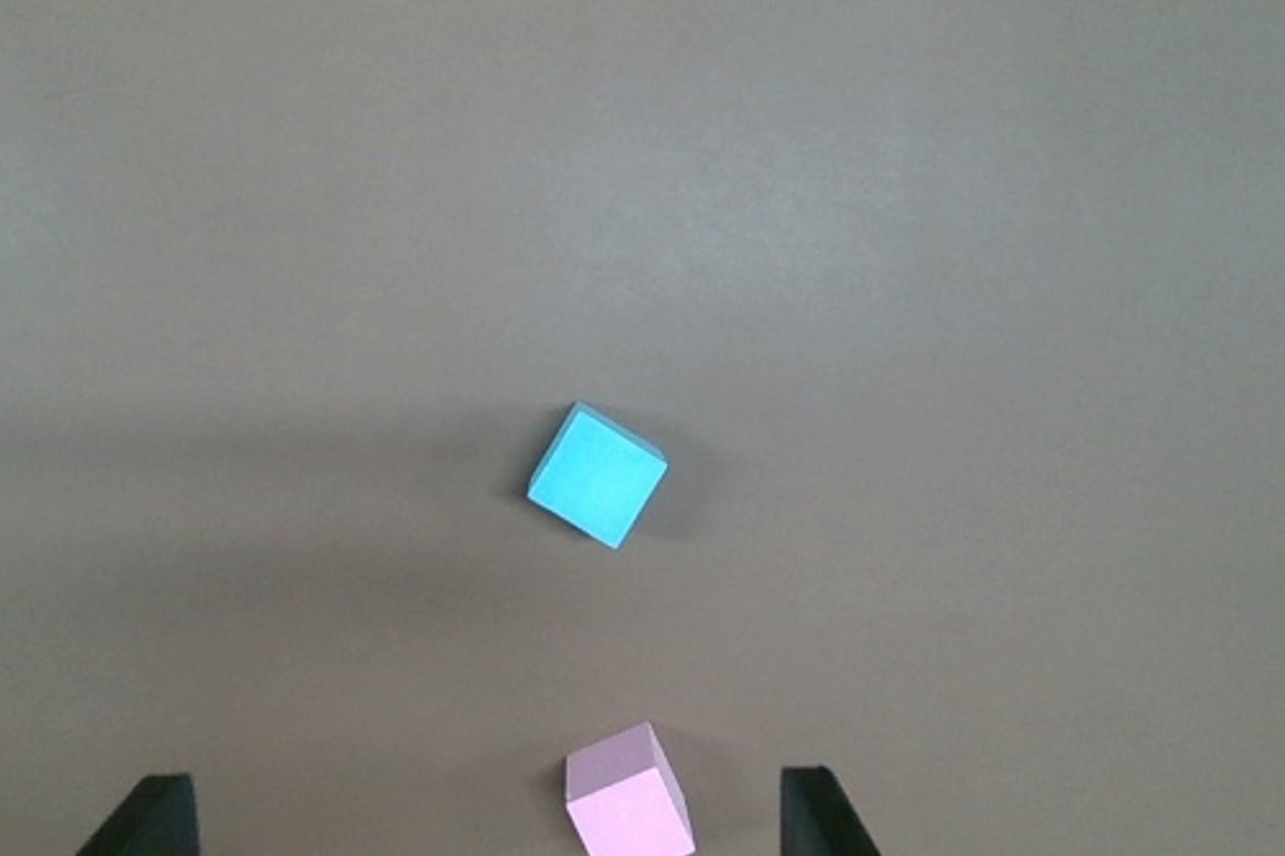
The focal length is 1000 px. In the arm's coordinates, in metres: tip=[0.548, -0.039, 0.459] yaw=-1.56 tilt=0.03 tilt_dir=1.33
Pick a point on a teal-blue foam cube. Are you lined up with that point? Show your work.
Teal-blue foam cube: pixel (593, 480)
Spot straight below the gripper: (553, 449)
Gap right in the picture: about 0.023 m
Gap up in the picture: about -0.018 m
Picture right, in the arm's axes = (cos(yaw), sin(yaw)) = (cos(-1.56), sin(-1.56)) = (0.011, -1.000)
Picture up, in the arm's axes = (-sin(yaw), cos(yaw)) = (1.000, 0.011)
Move = gap right * picture right + gap up * picture up = 0.023 * (0.011, -1.000) + (-0.018) * (1.000, 0.011) = (-0.018, -0.023) m
Target = tip + move = (0.548, -0.039) + (-0.018, -0.023) = (0.530, -0.062) m
Distance to move = sqrt((-0.018)^2 + (-0.023)^2) = 0.029 m
Lined up (within 0.02 m)? 0.029 >= 0.02, so no
